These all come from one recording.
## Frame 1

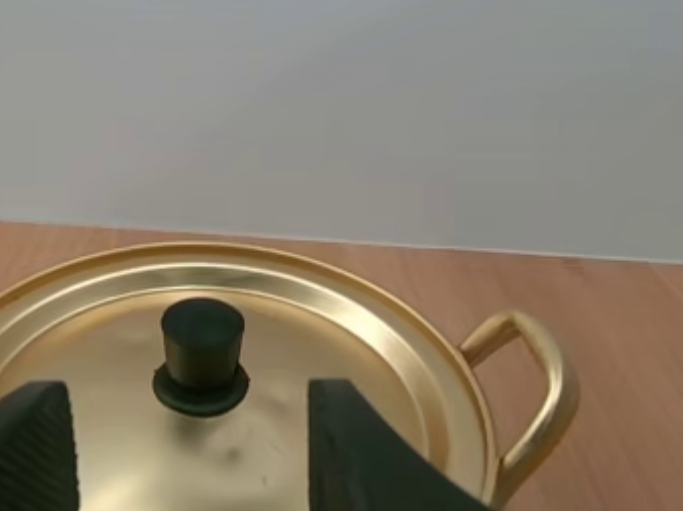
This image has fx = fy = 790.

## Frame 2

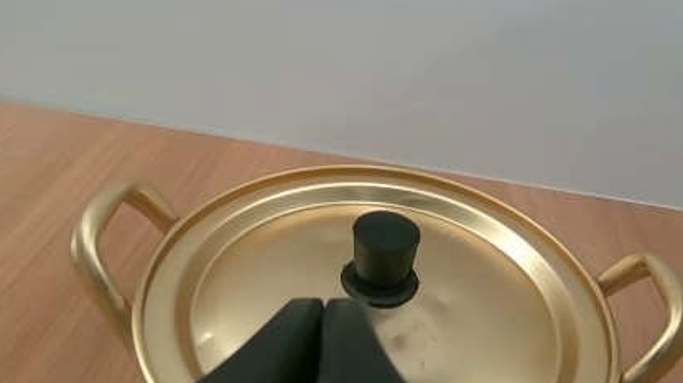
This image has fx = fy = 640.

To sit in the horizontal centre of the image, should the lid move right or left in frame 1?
right
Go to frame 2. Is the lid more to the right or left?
right
